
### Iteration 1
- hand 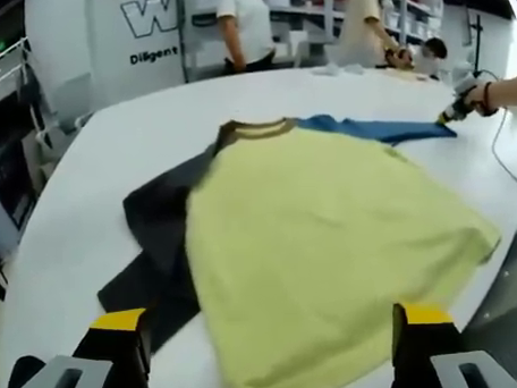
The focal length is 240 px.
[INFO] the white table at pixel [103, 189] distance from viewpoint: 33.4cm
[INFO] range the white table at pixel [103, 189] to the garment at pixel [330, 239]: 34.3cm
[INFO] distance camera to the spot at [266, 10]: 134.3cm
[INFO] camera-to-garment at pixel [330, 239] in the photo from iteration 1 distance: 22.2cm

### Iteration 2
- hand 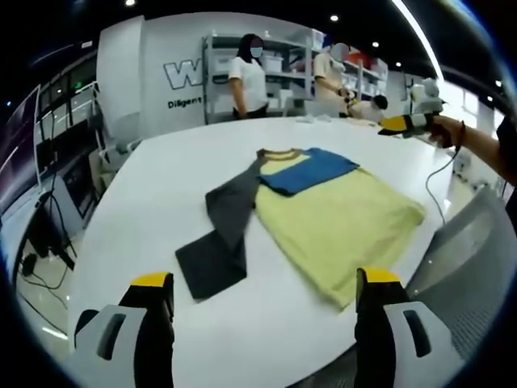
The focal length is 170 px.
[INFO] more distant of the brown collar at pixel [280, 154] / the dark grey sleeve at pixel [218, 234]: the brown collar
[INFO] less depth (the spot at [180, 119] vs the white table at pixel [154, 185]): the white table at pixel [154, 185]
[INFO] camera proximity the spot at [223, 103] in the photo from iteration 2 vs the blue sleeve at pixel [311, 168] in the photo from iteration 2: the blue sleeve at pixel [311, 168] in the photo from iteration 2

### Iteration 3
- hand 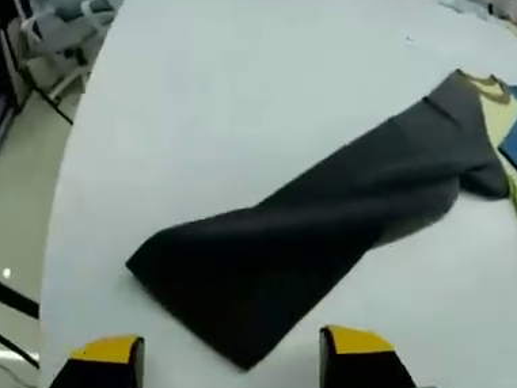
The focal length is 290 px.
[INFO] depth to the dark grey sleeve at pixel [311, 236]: 15.9cm
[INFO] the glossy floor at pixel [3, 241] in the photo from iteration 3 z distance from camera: 95.1cm
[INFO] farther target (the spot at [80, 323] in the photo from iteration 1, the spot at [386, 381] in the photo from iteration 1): the spot at [80, 323] in the photo from iteration 1
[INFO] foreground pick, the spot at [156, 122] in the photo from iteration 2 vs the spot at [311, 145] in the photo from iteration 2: the spot at [311, 145] in the photo from iteration 2
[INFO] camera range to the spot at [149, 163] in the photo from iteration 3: 20.6cm
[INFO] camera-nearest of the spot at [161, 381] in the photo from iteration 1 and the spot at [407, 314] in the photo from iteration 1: the spot at [407, 314] in the photo from iteration 1
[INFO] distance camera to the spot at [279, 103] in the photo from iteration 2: 229.5cm
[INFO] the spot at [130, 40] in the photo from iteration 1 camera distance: 187.5cm
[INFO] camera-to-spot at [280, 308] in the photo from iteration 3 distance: 14.3cm
